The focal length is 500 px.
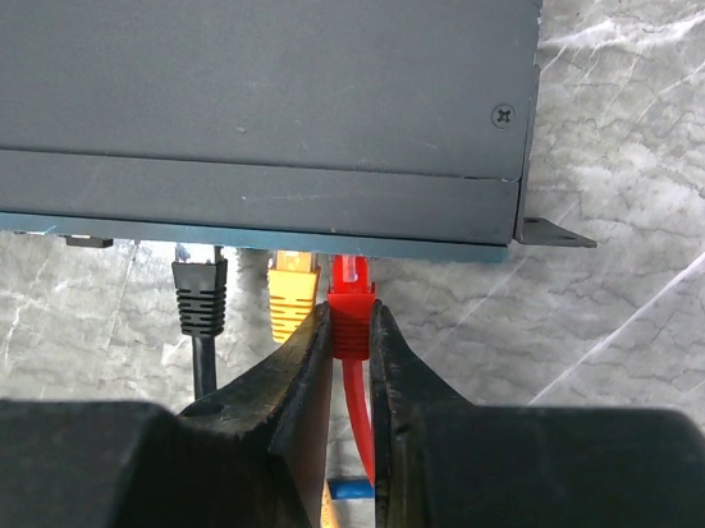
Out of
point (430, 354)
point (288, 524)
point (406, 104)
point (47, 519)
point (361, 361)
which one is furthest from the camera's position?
point (430, 354)

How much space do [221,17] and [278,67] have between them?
17mm

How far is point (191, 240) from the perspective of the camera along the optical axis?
12.7 centimetres

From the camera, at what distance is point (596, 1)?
14.5 cm

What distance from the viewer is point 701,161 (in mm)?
153

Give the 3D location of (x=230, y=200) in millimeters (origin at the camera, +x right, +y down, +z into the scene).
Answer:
(-29, -16, 123)

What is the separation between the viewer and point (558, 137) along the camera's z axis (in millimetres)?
155

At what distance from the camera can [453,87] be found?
114 mm

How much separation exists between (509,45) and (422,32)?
0.020 m

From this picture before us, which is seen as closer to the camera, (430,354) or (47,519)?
(47,519)

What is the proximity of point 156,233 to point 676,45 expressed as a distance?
159 mm

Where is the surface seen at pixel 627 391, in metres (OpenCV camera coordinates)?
(0.095, 0.044, 0.171)

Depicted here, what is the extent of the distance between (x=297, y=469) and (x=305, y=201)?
63mm

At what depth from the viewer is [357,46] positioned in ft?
0.372

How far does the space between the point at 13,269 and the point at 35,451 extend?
0.176 meters

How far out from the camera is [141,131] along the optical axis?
0.121 metres

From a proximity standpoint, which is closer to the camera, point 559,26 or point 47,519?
point 47,519

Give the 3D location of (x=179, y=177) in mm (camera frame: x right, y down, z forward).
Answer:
(-42, -21, 123)

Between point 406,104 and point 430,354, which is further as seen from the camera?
point 430,354

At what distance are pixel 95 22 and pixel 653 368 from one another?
19.4 centimetres

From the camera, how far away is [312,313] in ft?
0.451

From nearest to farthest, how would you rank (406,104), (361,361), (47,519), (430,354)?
(47,519)
(406,104)
(361,361)
(430,354)

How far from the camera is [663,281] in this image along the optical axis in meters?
0.162
